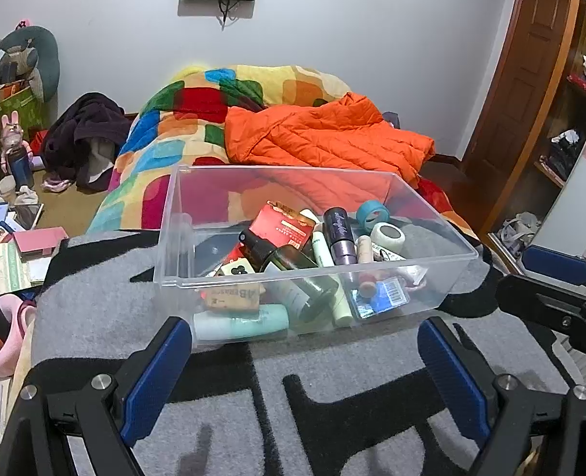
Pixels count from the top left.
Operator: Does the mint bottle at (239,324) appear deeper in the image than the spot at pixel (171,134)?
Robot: No
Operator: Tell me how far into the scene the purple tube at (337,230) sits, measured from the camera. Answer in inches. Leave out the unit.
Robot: 11.5
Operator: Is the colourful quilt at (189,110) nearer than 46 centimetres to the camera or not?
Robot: No
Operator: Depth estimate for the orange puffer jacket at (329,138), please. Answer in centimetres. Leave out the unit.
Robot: 62.8
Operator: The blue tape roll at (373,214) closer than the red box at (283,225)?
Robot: No
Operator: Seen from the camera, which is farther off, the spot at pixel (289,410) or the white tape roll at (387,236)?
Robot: white tape roll at (387,236)
